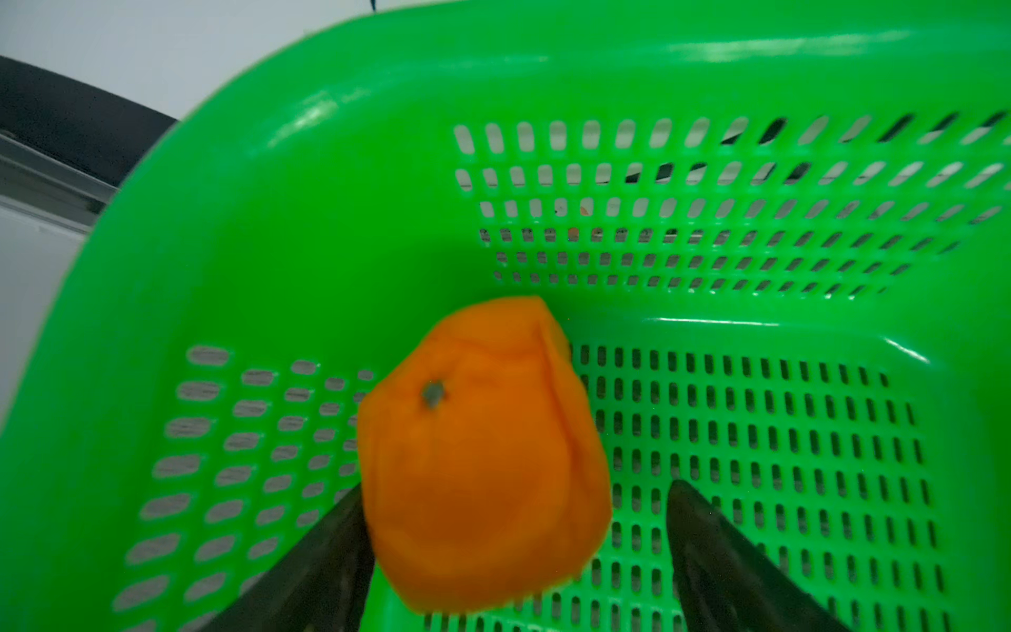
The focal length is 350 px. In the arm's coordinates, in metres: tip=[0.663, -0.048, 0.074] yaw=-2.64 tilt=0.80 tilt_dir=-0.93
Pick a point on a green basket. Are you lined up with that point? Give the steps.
Green basket: pixel (274, 219)
Going straight down, the gripper lands at: (528, 484)
Gap right in the image ≈ -0.048 m
Gap up in the image ≈ 0.060 m
Image right, in the arm's axes = (cos(yaw), sin(yaw)) = (cos(-2.64), sin(-2.64)) = (-0.877, -0.481)
Image up, in the arm's axes = (-sin(yaw), cos(yaw)) = (0.481, -0.877)
Move = gap right × image right + gap up × image up = -0.048 × (-0.877, -0.481) + 0.060 × (0.481, -0.877) = (0.071, -0.030) m
Target = tip + move = (0.663, -0.048) + (0.071, -0.030) = (0.734, -0.078) m
Length of the move = √(0.071² + (-0.030)²) = 0.077 m
Lined up (within 0.02 m)? 0.077 ≥ 0.02, so no
